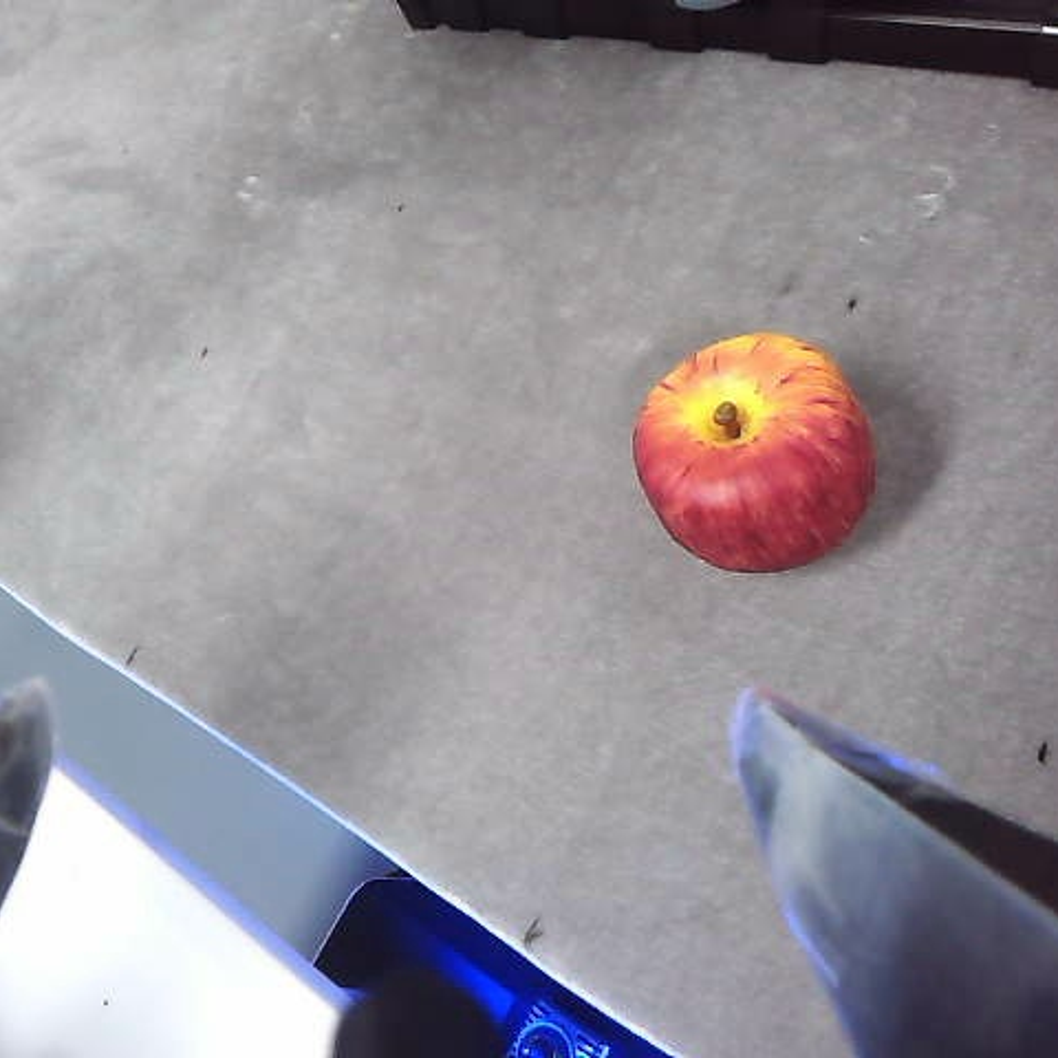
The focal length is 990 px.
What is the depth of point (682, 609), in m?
0.35
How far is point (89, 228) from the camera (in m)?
0.59
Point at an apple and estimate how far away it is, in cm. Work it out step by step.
Position in the image: (752, 439)
Edge pixels: (702, 348), (809, 561)
Size in the image = √((809 - 702)² + (561 - 348)²) = 238 px
Physical size ≈ 7.4 cm
Distance from the camera = focal length · physical size / size in the image = 990 · 7.4 / 238 = 30.8 cm
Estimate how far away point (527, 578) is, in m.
0.38
